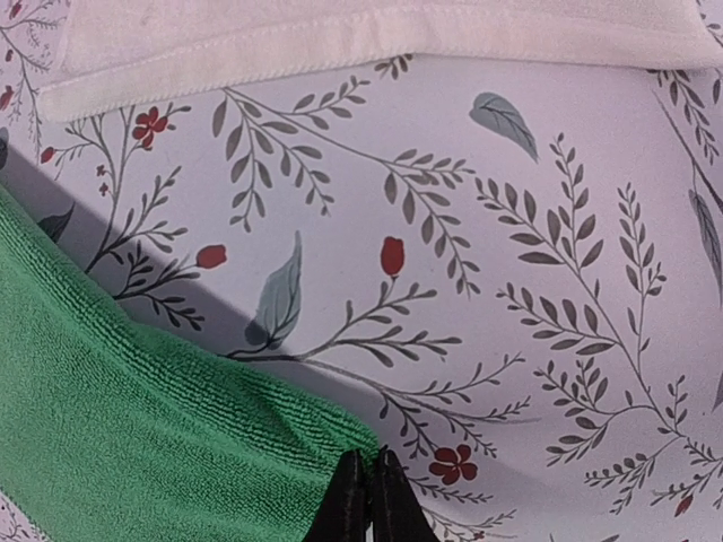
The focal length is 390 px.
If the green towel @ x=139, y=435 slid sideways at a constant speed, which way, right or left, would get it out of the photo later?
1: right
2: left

1

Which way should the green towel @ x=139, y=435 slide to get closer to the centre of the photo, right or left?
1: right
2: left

1

